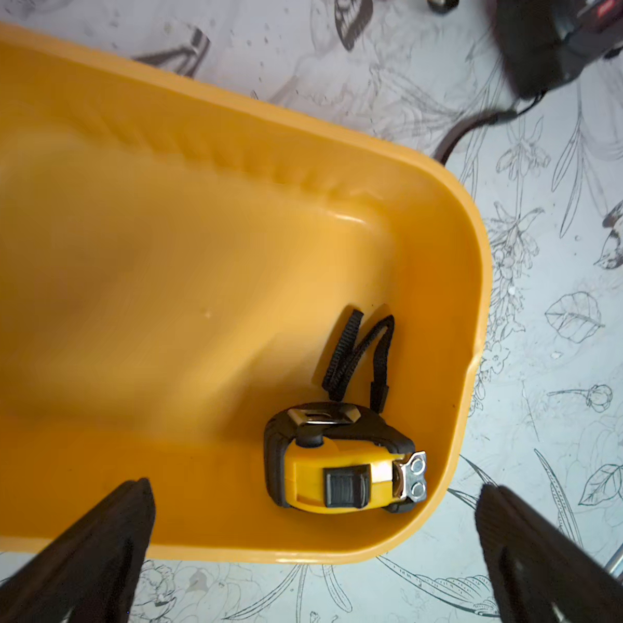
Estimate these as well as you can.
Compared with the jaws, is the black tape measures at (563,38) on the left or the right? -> right
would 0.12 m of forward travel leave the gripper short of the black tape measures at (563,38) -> yes
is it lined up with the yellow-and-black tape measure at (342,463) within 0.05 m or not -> yes
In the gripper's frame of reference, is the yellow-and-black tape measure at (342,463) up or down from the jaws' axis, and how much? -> 0.033 m down
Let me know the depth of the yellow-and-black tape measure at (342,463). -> approx. 0.146 m
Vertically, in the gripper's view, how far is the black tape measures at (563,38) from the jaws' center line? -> 0.122 m up
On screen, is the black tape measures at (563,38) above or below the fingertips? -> above
